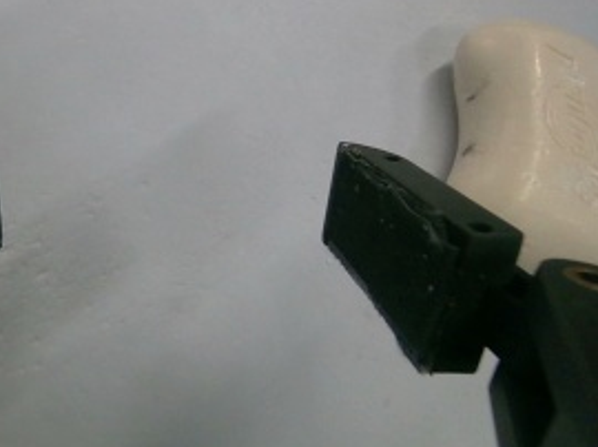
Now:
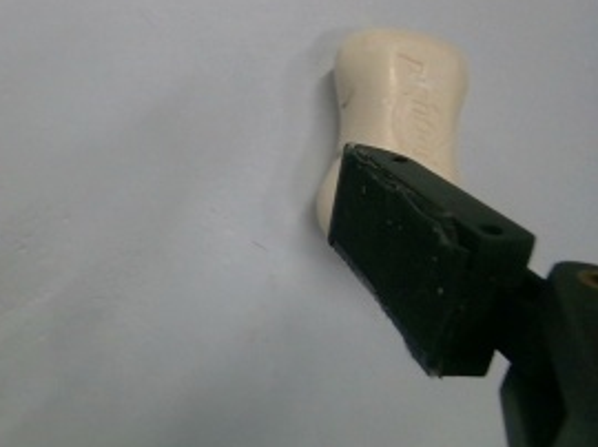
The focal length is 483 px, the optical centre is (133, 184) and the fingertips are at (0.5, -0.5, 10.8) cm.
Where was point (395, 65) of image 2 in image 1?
[541, 55]
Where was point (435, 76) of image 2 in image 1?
[587, 72]
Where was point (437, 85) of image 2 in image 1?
[591, 82]
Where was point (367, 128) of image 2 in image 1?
[507, 121]
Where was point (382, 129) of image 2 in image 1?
[529, 123]
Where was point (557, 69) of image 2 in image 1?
out of view
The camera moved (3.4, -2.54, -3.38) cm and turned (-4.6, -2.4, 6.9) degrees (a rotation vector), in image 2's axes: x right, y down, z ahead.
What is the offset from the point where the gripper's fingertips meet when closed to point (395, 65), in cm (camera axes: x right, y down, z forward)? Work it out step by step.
Same point in image 1: (541, 55)
Lens distortion: small
Without the rotation = (541, 55) rotated by (4.6, 2.4, -6.9) degrees = (568, -47)
Parallax in x = 568 - 395 = 173 px
Pixels from centre = 568 - 133 = 435 px
Depth = (focal length × move right - pixels from centre × move ahead) / parallax = (483 × 3.4 - 435 × (-3.38)) / 173 = (1642.2 - (-1470.3)) / 173 = 3112.5 / 173 = 18.0 cm
Right of the camera ≈ 9.9 cm
Down from the camera ≈ -4.5 cm
Offset = (right, down, depth) - fingertips = (9.9, -4.5, 18.0) - (0.5, -0.5, 10.8) = (9.4, -4.0, 7.2) cm
Between the fingers? no
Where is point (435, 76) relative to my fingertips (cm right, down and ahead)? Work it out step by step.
Same point in image 1: (587, 72)
Lens distortion: small
Without the rotation = (587, 72) rotated by (4.6, 2.4, -6.9) degrees = (620, -35)
Parallax in x = 620 - 435 = 185 px
Pixels from centre = 620 - 133 = 487 px
Depth = (focal length × move right - pixels from centre × move ahead) / parallax = (483 × 3.4 - 487 × (-3.38)) / 185 = (1642.2 - (-1646.06)) / 185 = 3288.26 / 185 = 17.8 cm
Right of the camera ≈ 11.3 cm
Down from the camera ≈ -4.0 cm
Offset = (right, down, depth) - fingertips = (11.3, -4.0, 17.8) - (0.5, -0.5, 10.8) = (10.8, -3.5, 7.0) cm
Between the fingers? no
